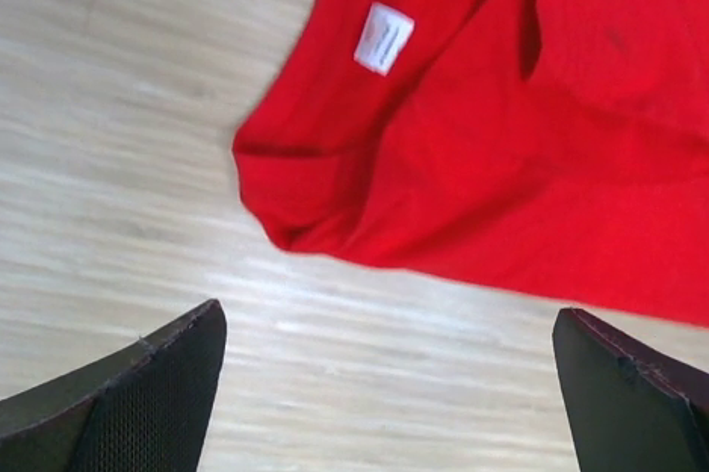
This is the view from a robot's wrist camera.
1. In the picture, would the white neck label be moved right or left to get to the red t-shirt at 629,106?
Right.
2. The red t-shirt at 629,106 is the goal: which vertical direction on screen gets the white neck label there?
Down.
